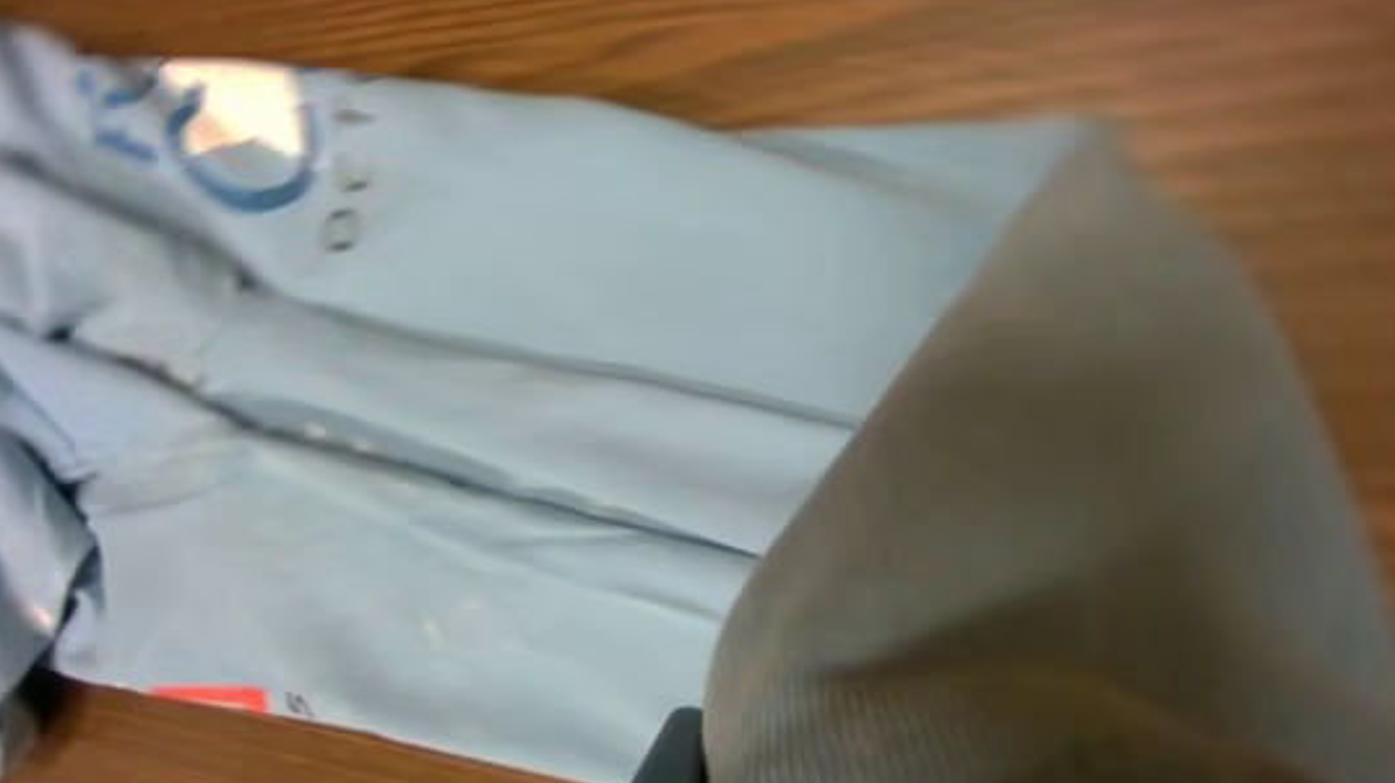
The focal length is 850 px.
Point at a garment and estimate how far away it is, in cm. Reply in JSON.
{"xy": [404, 360], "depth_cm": 28.2}
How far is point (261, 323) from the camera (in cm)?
29.9
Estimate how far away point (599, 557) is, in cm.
26.6
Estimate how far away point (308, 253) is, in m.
0.290
